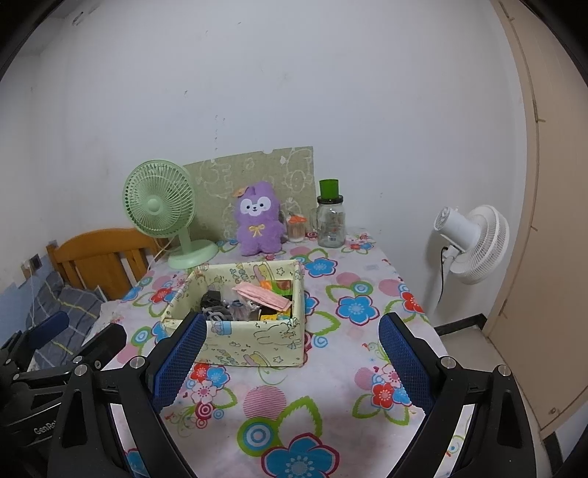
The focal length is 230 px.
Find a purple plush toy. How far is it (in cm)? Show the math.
Position in the image: (260, 231)
Edge pixels: (236, 220), (278, 216)
Span in pixels = sqrt((278 - 236)^2 + (220 - 216)^2) = 42 px
Physical span: about 12.3 cm
Distance from the camera = focal length * physical span / span in pixels = 230 * 12.3 / 42 = 67.4 cm
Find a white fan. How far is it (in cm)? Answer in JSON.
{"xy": [478, 236], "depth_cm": 55.0}
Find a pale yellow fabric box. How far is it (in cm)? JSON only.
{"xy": [233, 342], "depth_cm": 27.2}
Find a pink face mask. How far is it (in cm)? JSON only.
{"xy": [258, 294], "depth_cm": 34.0}
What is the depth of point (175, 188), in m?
0.486
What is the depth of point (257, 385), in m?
0.275
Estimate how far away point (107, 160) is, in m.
0.611
